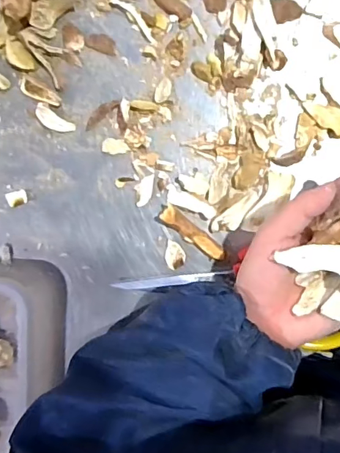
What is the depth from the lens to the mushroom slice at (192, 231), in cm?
37.0
